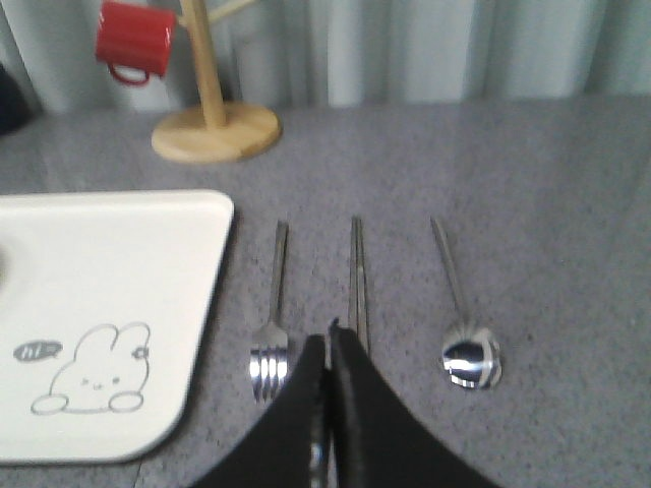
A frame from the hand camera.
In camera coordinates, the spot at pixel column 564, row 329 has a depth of 34.2 centimetres.
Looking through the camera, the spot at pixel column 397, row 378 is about 31.6 centimetres away.
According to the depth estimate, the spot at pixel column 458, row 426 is 28.9 centimetres from the camera.
